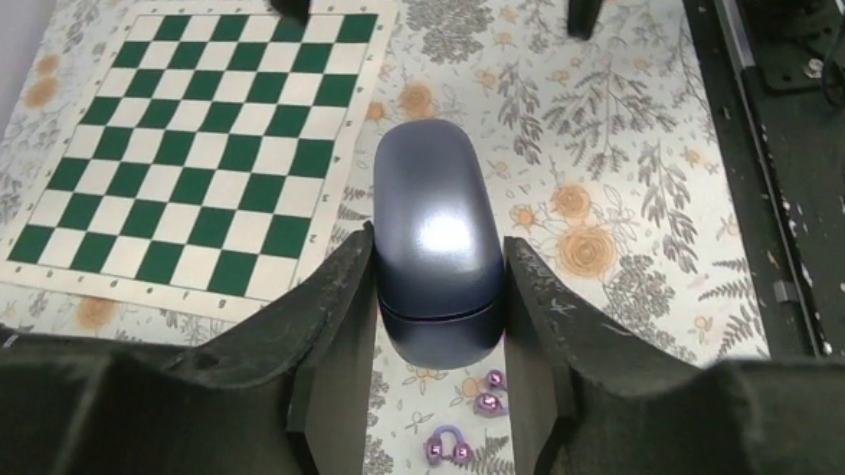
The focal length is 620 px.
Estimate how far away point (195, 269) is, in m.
0.523
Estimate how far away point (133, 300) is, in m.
0.522
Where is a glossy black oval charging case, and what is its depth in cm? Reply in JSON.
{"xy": [435, 228], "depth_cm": 12.8}
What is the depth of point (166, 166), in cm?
58.5
